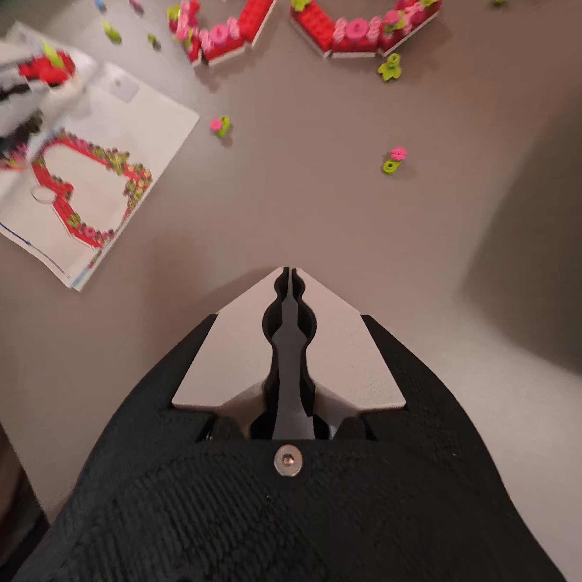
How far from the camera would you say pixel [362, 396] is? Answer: Around 6.7 cm
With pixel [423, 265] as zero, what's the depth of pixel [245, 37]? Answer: Around 4.0 cm
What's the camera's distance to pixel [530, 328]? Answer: Around 14.1 cm
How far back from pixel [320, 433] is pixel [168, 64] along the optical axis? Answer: Around 6.3 cm
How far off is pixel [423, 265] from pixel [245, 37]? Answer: Around 22.5 cm
